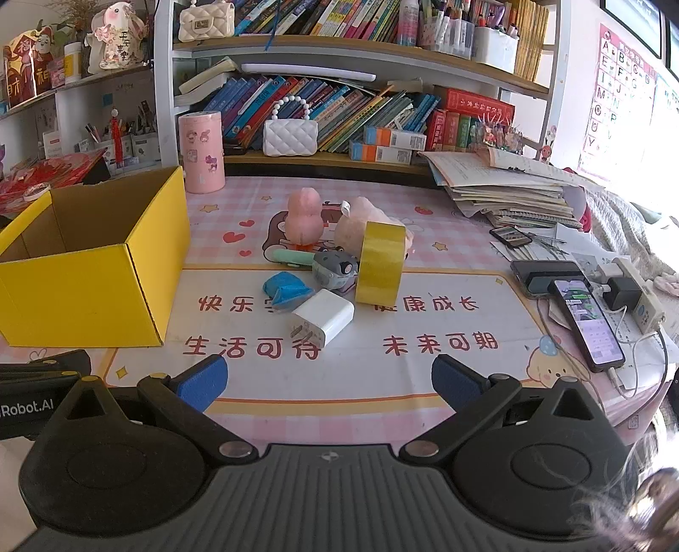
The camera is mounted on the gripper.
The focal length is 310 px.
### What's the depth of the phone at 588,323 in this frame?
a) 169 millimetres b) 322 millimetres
b)

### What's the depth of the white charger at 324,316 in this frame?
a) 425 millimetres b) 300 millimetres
b)

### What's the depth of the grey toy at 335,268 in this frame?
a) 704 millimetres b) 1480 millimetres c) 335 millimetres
c)

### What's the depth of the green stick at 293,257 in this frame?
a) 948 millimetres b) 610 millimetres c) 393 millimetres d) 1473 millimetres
c)

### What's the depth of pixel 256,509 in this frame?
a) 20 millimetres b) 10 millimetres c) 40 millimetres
c)

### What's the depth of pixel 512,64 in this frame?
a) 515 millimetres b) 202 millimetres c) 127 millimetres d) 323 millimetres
a)

